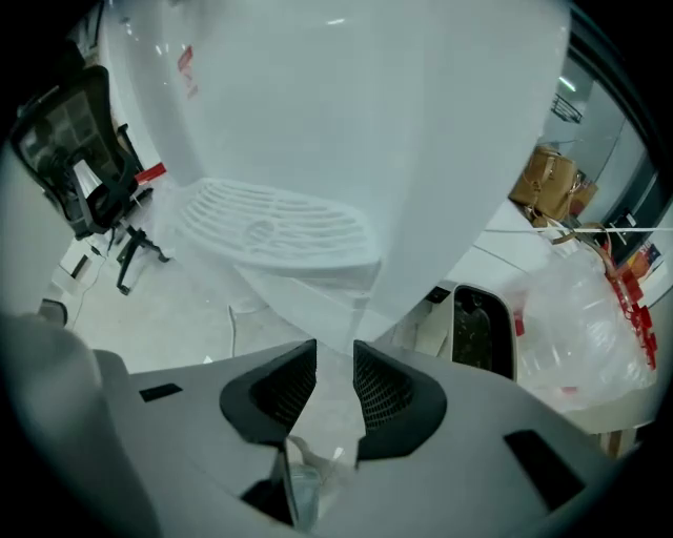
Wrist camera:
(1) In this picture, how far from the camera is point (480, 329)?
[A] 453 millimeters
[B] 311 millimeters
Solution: [B]
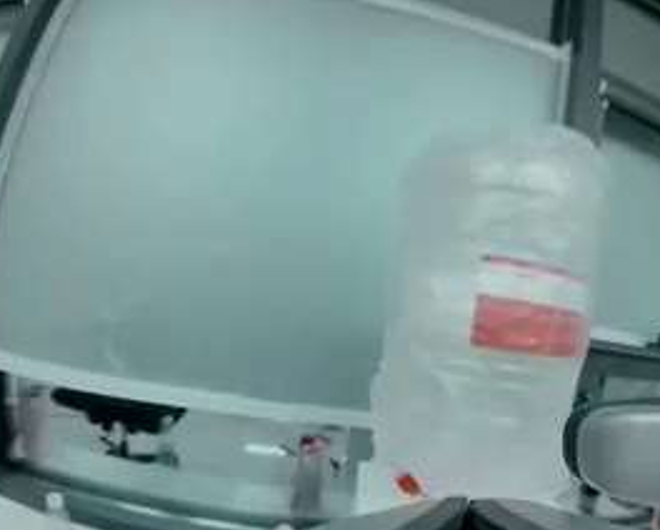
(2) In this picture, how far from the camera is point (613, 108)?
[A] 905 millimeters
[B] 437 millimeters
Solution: [A]
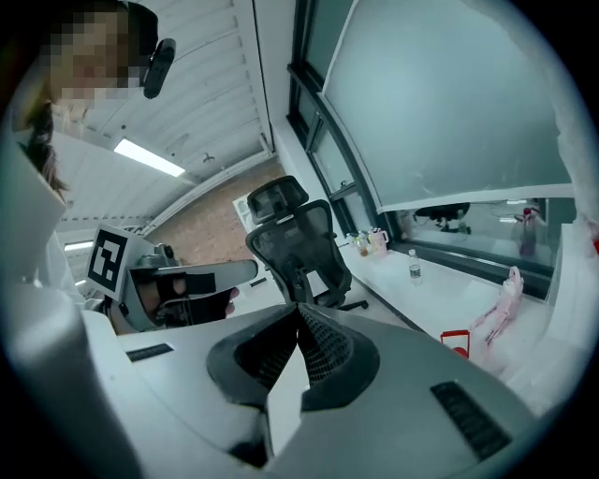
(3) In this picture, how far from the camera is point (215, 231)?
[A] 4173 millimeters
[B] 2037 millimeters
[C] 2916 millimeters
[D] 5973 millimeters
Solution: [C]
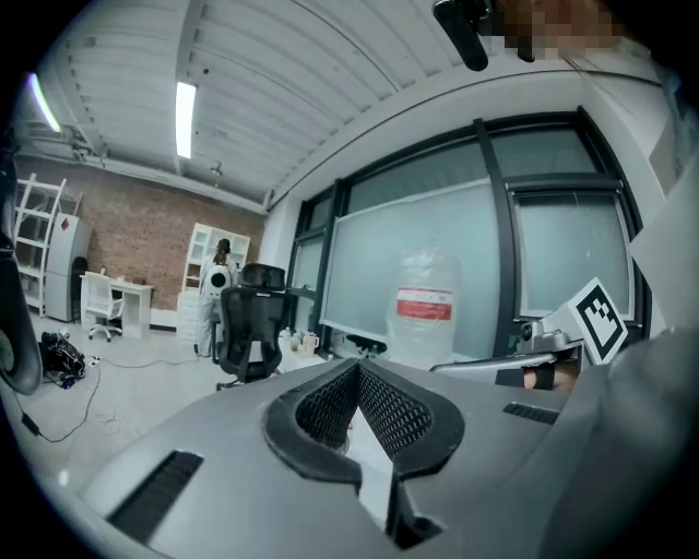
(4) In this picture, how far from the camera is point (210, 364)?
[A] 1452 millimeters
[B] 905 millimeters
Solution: [A]
